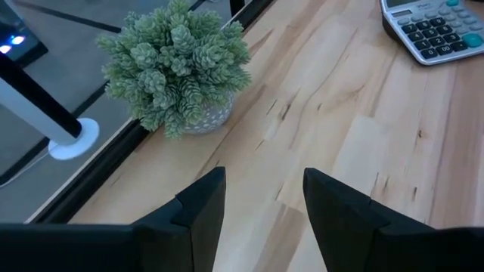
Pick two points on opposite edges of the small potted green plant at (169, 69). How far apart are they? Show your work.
Real size ≈ 15.0 cm
Edges: (109, 80), (249, 55)
Size in pixels = sqrt((249 - 109)^2 + (80 - 55)^2) = 142 px
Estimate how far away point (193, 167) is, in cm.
29.4
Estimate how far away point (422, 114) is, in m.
0.300
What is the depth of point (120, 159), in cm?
30.8
